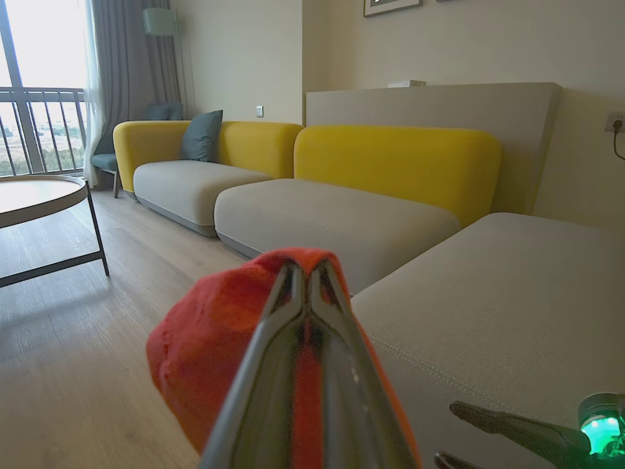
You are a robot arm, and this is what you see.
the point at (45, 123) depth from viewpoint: 272.9 centimeters
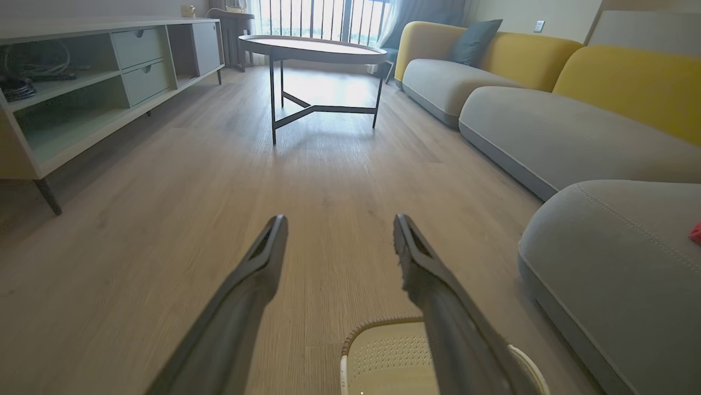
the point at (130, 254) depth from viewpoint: 72.8 centimeters
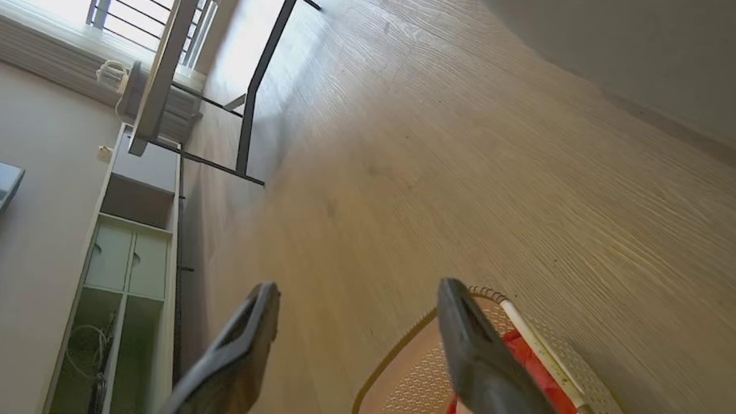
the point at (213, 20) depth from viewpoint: 312.8 centimeters
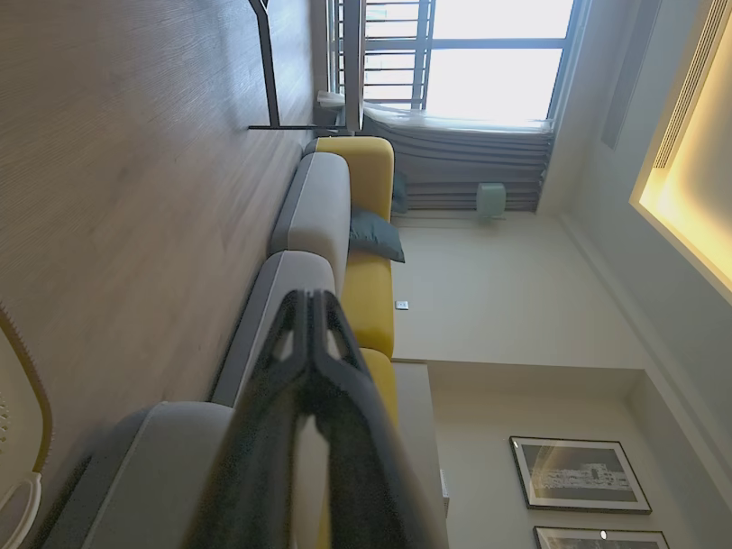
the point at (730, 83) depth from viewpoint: 229.1 centimeters
